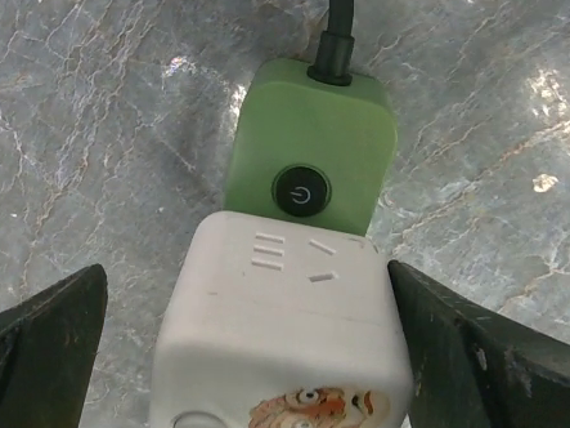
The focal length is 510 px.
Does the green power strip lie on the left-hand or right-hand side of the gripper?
The answer is right.
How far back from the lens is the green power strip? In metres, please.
Maybe 0.142 metres.
